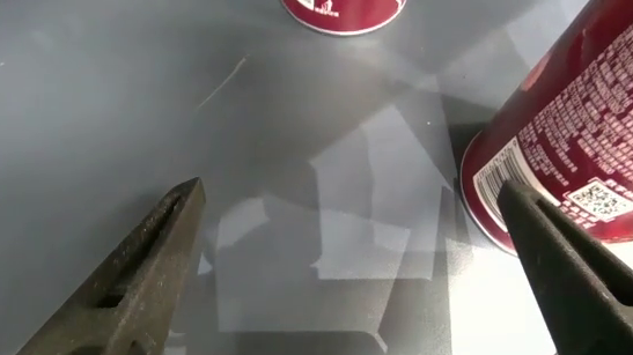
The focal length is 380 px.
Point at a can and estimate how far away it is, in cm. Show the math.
Position in the image: (343, 17)
Opposite edges: (294, 17), (394, 17)
Apparent span = 394 - 294 = 100 px
Physical span ≈ 4.6 cm
Distance from the camera = focal length × physical span / apparent span = 380 × 4.6 / 100 = 17.5 cm
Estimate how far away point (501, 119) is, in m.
0.125
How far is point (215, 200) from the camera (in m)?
0.145
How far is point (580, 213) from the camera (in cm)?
10.7
